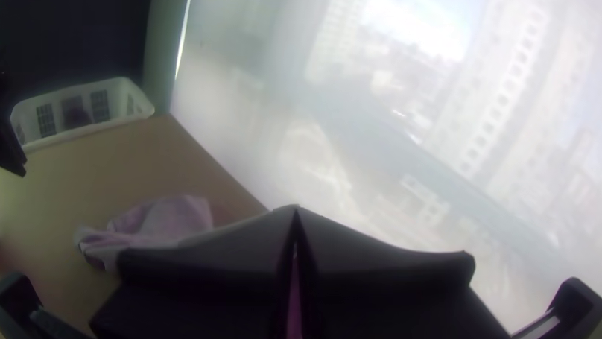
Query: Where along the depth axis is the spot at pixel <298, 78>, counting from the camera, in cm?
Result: 65 cm.
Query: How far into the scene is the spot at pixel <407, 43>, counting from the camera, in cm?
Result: 46 cm.
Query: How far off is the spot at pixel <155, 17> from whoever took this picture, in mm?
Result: 1093 mm.
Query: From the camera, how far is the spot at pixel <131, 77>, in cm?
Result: 133 cm.
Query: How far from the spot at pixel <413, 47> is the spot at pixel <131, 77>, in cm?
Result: 164 cm.
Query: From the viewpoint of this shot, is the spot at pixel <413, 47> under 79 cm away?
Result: Yes.
